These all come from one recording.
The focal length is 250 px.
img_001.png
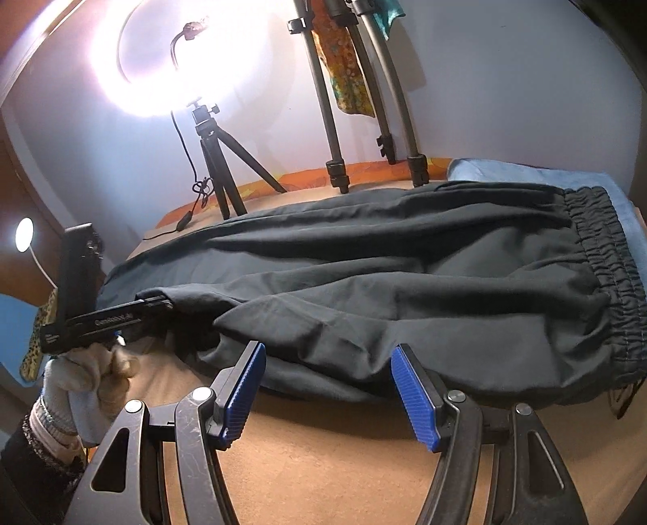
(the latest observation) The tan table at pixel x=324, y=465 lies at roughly 137 millimeters from the camera.
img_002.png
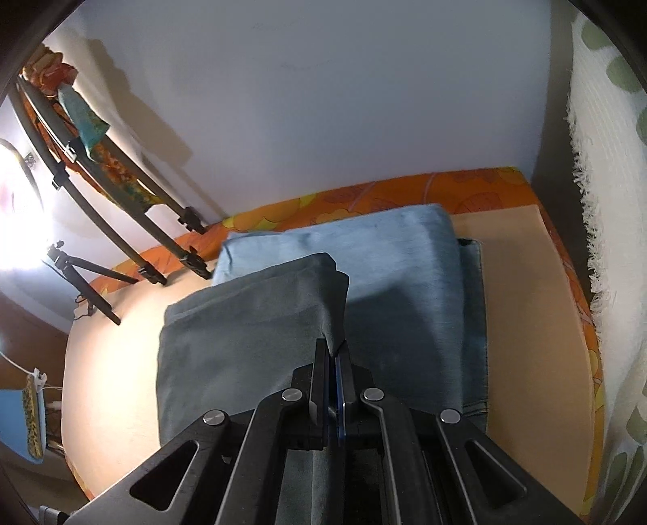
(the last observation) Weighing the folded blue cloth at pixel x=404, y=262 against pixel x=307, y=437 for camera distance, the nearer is pixel x=307, y=437.
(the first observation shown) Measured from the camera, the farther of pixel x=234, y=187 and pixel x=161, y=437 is pixel x=234, y=187.
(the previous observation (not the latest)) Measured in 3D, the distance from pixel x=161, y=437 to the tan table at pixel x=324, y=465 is 123 millimeters.
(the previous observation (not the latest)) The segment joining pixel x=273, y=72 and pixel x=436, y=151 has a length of 296 millimeters.
